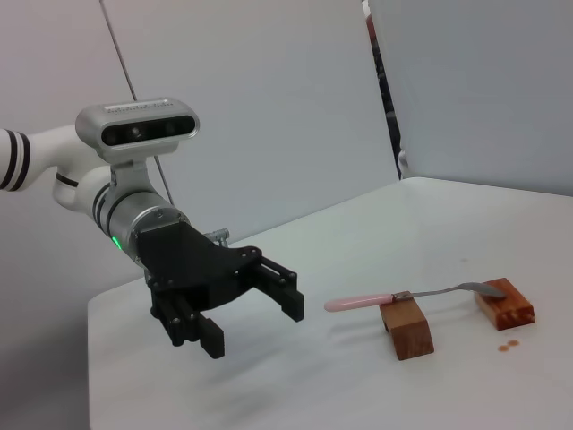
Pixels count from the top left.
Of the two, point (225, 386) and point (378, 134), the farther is point (378, 134).
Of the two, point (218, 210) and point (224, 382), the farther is point (218, 210).
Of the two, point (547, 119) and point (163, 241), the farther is point (547, 119).
